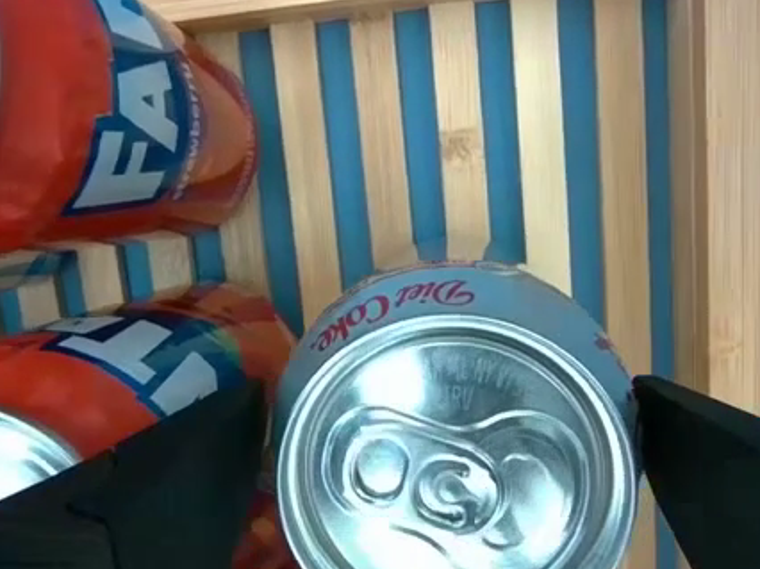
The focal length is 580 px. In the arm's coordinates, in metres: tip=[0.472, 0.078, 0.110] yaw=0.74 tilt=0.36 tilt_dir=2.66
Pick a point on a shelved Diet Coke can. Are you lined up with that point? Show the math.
Shelved Diet Coke can: pixel (455, 461)
Where the gripper would land: (447, 401)
Error right in the picture ~ 0.002 m
Error up in the picture ~ -0.007 m
Picture right, in the arm's axes = (cos(yaw), sin(yaw)) = (cos(0.74), sin(0.74)) = (0.738, 0.674)
Picture up, in the arm's axes = (-sin(yaw), cos(yaw)) = (-0.674, 0.738)
Move = error right * picture right + error up * picture up = 0.002 * (0.738, 0.674) + (-0.007) * (-0.674, 0.738) = (0.006, -0.004) m
Target = tip + move = (0.472, 0.078) + (0.006, -0.004) = (0.478, 0.074) m
Length of the move = sqrt(0.006**2 + (-0.004)**2) = 0.007 m
Lined up (within 0.02 m)? 0.007 < 0.02, so yes
